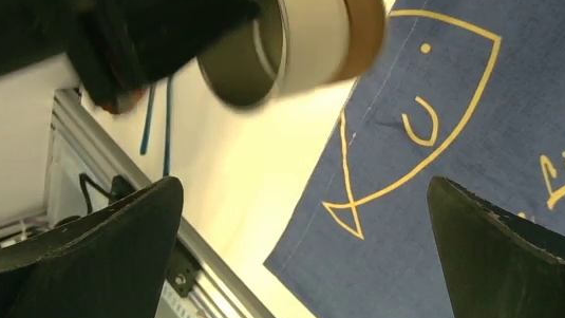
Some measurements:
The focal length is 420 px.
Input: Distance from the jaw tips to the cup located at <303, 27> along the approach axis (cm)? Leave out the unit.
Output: 6.7
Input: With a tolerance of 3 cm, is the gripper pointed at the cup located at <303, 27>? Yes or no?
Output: yes
